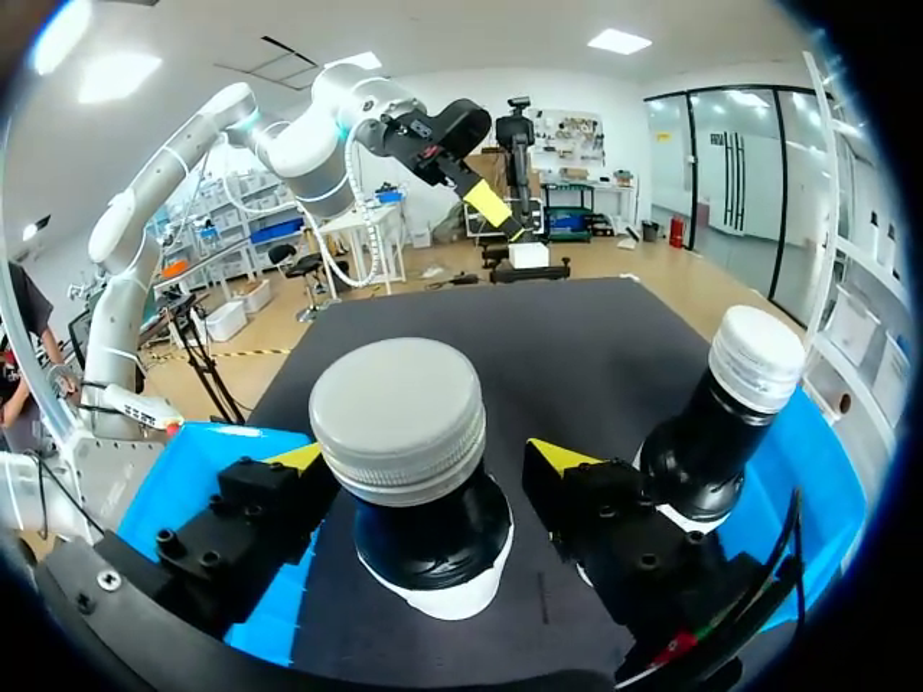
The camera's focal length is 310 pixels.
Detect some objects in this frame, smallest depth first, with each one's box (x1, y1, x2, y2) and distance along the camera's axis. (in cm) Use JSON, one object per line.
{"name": "black stool", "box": [268, 244, 326, 323], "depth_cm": 225.1}
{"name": "white storage bin", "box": [206, 300, 247, 342], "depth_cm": 226.0}
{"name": "white box", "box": [509, 242, 549, 270], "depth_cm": 235.1}
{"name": "white storage bin", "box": [238, 280, 271, 314], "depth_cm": 269.5}
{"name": "red fire extinguisher", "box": [669, 216, 685, 248], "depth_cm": 302.0}
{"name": "white box", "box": [225, 208, 241, 228], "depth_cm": 353.3}
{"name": "blue plastic bin", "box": [249, 218, 303, 245], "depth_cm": 357.4}

